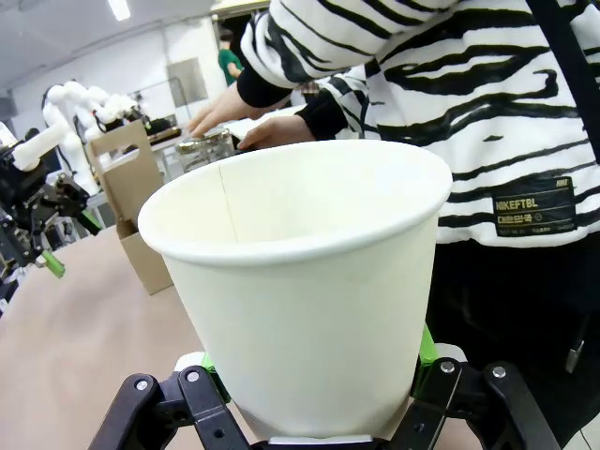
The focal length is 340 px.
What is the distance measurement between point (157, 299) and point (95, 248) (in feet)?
1.106

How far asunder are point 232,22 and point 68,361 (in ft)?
21.210

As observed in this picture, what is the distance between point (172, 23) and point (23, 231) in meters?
6.198

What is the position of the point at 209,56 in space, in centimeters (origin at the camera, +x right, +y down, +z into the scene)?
(-162.3, -313.3, 539.9)

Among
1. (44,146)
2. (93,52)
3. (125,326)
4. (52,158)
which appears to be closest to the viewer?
(44,146)

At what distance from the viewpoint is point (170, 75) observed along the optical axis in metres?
5.242

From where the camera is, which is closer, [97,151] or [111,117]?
[97,151]

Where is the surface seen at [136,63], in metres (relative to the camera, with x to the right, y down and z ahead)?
(-2.851, -2.937, 4.951)

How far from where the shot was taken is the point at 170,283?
0.454 m

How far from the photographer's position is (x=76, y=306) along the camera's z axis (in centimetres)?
45.6

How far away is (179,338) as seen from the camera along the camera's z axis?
34.8 cm

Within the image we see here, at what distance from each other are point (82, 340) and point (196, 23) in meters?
6.297

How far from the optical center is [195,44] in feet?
17.165

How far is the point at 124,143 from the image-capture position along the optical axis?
0.436 meters

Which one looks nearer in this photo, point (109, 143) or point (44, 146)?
point (44, 146)

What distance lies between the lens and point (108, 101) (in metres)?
1.802

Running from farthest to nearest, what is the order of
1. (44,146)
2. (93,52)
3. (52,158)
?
(93,52)
(52,158)
(44,146)

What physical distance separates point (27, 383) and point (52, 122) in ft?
6.030

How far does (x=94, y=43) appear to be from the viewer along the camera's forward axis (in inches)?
174.12

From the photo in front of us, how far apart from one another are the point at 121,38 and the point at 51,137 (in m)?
6.137

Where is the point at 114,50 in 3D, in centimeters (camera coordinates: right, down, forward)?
(-322.6, -316.6, 471.5)

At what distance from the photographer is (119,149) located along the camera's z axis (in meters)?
0.450

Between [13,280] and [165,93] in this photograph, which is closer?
[13,280]
